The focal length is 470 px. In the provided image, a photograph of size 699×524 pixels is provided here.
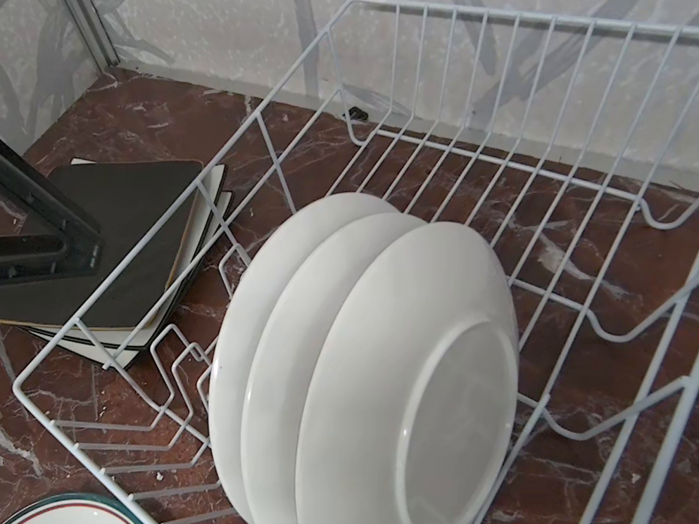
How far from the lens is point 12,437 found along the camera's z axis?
0.37 meters

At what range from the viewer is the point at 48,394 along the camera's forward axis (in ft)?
1.30

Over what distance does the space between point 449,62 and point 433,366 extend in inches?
15.39

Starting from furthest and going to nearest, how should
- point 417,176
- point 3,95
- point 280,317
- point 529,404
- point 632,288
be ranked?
point 3,95 → point 417,176 → point 632,288 → point 529,404 → point 280,317

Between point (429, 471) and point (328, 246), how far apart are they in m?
0.11

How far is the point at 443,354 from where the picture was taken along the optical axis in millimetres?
231

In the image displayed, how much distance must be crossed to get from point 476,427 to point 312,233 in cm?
13.2

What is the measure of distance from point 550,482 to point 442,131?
0.35m

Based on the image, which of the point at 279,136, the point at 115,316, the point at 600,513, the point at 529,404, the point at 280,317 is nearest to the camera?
the point at 280,317

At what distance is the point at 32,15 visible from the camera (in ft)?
2.14

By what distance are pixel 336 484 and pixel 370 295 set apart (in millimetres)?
79

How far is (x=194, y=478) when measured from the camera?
1.140 feet

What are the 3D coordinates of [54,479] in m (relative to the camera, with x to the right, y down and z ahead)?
(-0.252, 0.175, 0.349)

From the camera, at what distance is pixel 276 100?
62.6 centimetres

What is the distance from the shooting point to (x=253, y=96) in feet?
2.08

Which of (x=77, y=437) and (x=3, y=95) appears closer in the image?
(x=77, y=437)

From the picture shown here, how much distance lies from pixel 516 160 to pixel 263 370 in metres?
0.39

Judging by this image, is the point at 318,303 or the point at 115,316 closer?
the point at 318,303

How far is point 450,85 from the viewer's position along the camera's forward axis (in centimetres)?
55.2

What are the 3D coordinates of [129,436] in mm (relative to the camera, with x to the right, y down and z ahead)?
(-190, 141, 369)

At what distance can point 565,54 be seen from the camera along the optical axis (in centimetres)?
48.9

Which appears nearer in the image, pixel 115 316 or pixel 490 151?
pixel 115 316

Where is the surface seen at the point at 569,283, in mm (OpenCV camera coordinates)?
(167, 20, 430)
